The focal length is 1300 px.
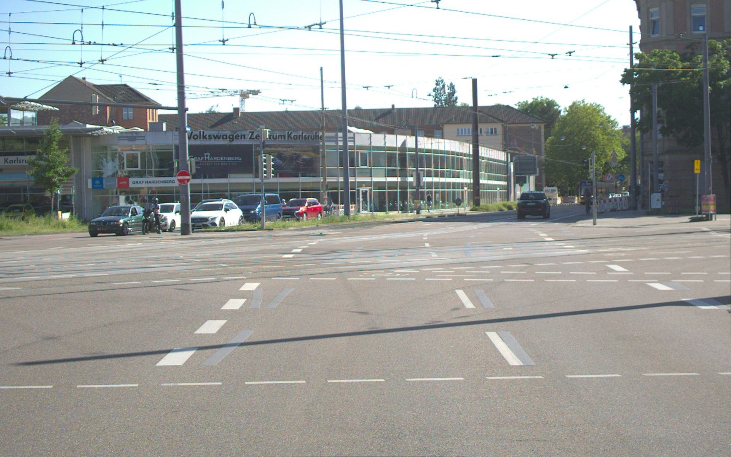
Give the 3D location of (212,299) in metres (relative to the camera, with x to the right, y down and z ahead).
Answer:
(-2.24, 1.12, 19.39)

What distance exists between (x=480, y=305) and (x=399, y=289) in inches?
113

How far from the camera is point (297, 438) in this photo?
8507 millimetres

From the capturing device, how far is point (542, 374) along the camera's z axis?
11.6 metres

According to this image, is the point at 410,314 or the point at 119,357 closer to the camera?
the point at 119,357

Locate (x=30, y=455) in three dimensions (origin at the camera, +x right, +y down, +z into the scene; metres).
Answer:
(-2.04, 1.41, 7.99)

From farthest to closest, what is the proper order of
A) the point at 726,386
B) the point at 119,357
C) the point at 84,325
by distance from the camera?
the point at 84,325 > the point at 119,357 > the point at 726,386

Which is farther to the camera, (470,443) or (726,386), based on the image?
(726,386)

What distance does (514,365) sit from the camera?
40.8 feet

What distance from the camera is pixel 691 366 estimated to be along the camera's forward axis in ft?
40.1

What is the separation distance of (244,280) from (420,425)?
14318 mm

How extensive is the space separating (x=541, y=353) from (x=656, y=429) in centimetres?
465

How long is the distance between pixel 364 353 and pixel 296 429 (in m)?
4.66

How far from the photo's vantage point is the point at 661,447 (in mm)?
8225

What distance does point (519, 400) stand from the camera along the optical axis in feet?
33.8

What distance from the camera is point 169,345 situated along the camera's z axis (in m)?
14.2

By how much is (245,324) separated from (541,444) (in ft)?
27.5

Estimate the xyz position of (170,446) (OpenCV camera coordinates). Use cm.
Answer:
(-121, 140, 822)

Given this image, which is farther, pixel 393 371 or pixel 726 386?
pixel 393 371

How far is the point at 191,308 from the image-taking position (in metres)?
18.5

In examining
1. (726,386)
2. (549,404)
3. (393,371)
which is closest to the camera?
(549,404)

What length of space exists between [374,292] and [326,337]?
5757mm

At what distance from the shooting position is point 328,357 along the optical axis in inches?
510
